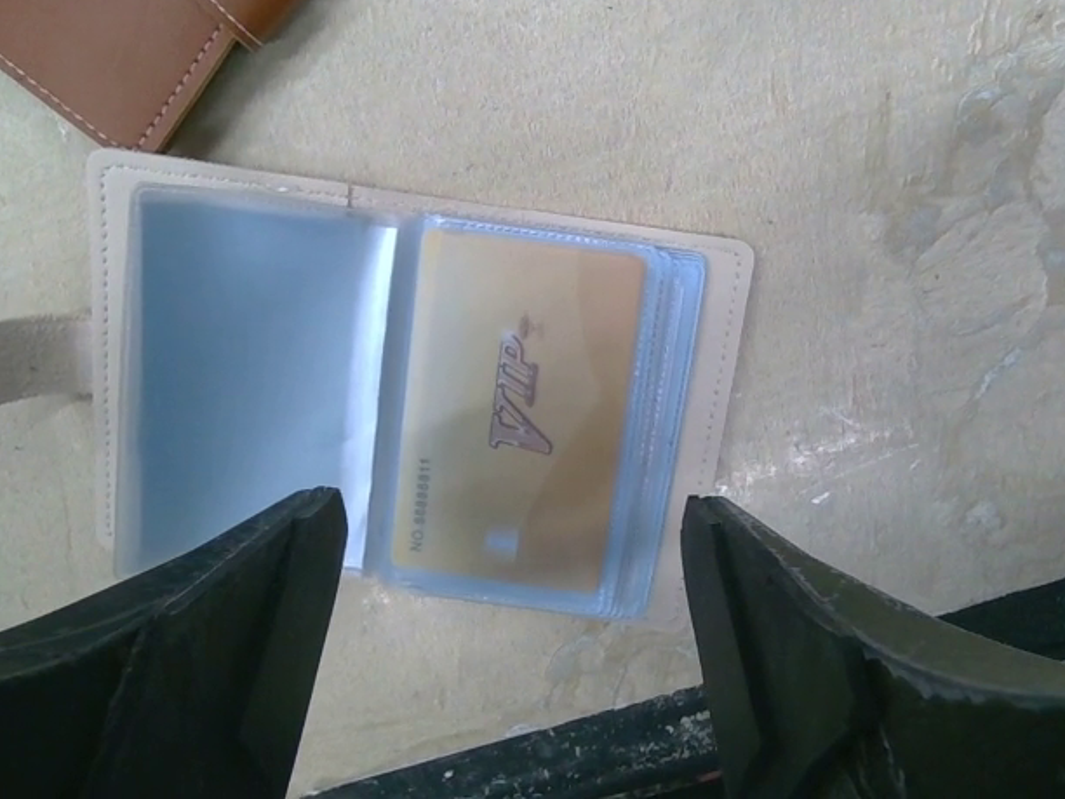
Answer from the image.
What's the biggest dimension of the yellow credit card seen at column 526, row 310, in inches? Around 3.3 inches.
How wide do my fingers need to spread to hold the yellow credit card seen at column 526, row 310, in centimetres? Around 5.4 centimetres.
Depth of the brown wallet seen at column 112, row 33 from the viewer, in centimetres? Around 16.4 centimetres.
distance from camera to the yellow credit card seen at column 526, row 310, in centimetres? Around 18.0 centimetres.
